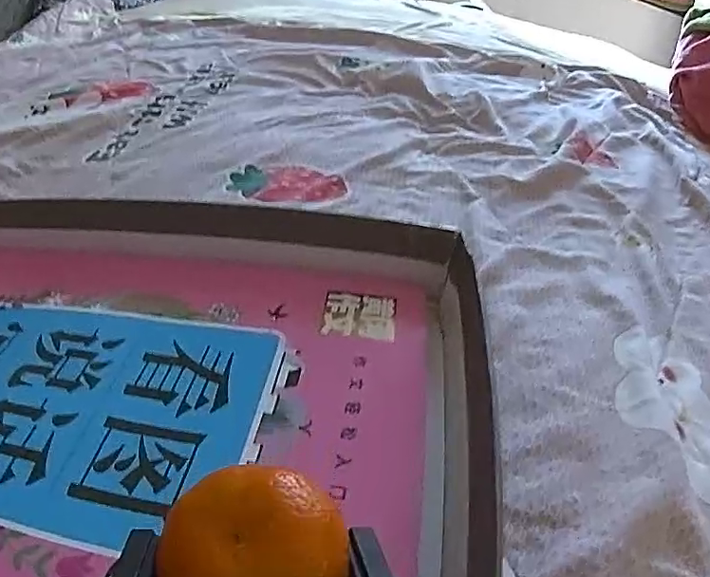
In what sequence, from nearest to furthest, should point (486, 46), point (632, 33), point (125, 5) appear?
point (486, 46) < point (125, 5) < point (632, 33)

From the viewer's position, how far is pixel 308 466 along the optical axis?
0.588 ft

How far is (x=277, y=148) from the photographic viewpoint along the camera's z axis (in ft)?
1.36

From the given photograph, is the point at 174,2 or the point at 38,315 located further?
the point at 174,2

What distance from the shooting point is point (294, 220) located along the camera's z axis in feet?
0.90

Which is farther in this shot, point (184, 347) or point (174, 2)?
point (174, 2)

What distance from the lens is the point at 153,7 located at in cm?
117.3

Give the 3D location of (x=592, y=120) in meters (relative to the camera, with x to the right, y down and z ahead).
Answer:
(0.251, -0.182, 0.561)

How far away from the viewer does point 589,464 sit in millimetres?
197

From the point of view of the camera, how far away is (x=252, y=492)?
98 mm

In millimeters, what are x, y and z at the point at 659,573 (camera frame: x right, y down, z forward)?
(105, 86, 157)

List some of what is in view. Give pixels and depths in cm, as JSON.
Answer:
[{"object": "orange", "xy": [253, 558], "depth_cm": 9.0}, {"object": "pink book", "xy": [90, 416], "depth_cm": 18.8}]

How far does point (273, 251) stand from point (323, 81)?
13.87 inches

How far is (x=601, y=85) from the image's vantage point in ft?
2.34

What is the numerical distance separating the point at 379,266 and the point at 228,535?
7.54 inches

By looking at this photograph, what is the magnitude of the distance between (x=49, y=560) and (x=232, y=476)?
85 mm

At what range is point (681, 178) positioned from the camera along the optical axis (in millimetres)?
457

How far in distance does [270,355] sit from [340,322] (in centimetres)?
3.6
